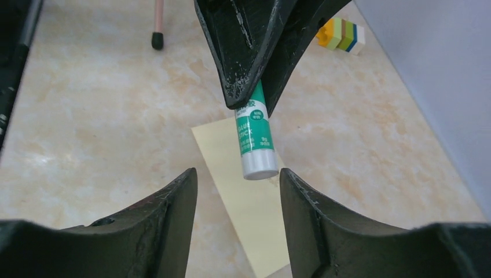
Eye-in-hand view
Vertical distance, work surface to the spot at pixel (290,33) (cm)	22.3
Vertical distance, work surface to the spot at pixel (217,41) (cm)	21.6
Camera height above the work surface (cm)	31.9
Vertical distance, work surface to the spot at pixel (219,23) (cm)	22.0
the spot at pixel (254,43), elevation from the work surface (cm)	22.9
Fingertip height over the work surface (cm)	18.3
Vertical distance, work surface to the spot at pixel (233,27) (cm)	22.4
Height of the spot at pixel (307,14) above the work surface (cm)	23.4
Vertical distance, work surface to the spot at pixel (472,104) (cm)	6.9
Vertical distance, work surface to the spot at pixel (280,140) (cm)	0.0
